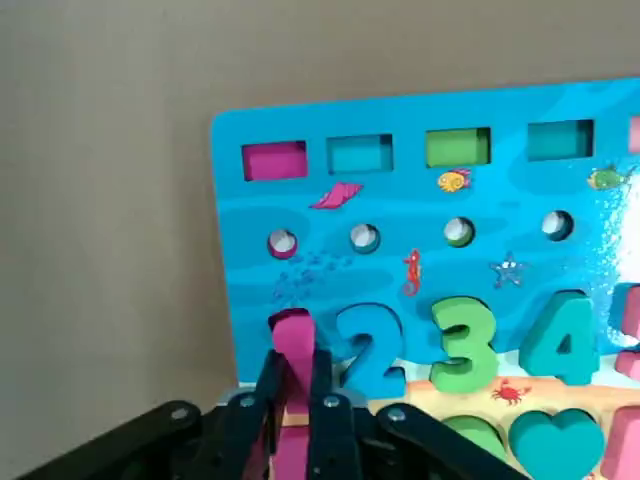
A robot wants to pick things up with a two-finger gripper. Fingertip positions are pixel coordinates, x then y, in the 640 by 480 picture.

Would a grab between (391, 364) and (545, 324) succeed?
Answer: No

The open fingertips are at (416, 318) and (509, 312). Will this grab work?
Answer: Yes

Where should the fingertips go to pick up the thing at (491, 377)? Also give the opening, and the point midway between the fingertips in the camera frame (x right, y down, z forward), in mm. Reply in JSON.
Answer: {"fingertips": [[456, 413], [470, 272]], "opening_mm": 65, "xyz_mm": [62, 44, 170]}

